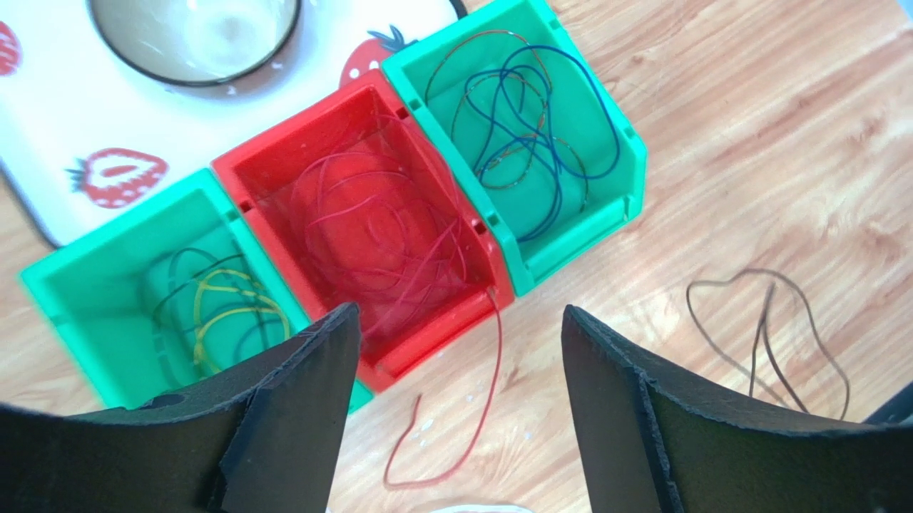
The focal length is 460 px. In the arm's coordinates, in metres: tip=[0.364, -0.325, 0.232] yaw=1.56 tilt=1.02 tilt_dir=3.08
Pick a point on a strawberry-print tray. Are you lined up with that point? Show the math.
Strawberry-print tray: pixel (109, 132)
Where the gripper would land if it went straight down: (440, 324)
Offset right in the picture: about -0.249 m
Offset up in the picture: about 0.139 m
Picture right, in the arm's axes = (cos(yaw), sin(yaw)) = (cos(1.56), sin(1.56)) = (0.011, 1.000)
Picture up, in the arm's axes = (-sin(yaw), cos(yaw)) = (-1.000, 0.011)
Move = offset right * picture right + offset up * picture up = -0.249 * (0.011, 1.000) + 0.139 * (-1.000, 0.011) = (-0.142, -0.247) m
Target = tip + move = (0.364, -0.325) + (-0.142, -0.247) = (0.222, -0.572) m
Length of the move = sqrt((-0.142)^2 + (-0.247)^2) = 0.285 m
Lined up (within 0.02 m)? 0.285 >= 0.02, so no
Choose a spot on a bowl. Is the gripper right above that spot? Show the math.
Bowl: pixel (195, 43)
Where the gripper would land if it went straight down: (440, 324)
Offset right in the picture: about -0.187 m
Offset up in the picture: about 0.206 m
Picture right, in the arm's axes = (cos(yaw), sin(yaw)) = (cos(1.56), sin(1.56)) = (0.011, 1.000)
Picture up, in the arm's axes = (-sin(yaw), cos(yaw)) = (-1.000, 0.011)
Move = offset right * picture right + offset up * picture up = -0.187 * (0.011, 1.000) + 0.206 * (-1.000, 0.011) = (-0.208, -0.185) m
Target = tip + move = (0.364, -0.325) + (-0.208, -0.185) = (0.156, -0.510) m
Length of the move = sqrt((-0.208)^2 + (-0.185)^2) = 0.278 m
Lined up (within 0.02 m)? 0.278 >= 0.02, so no
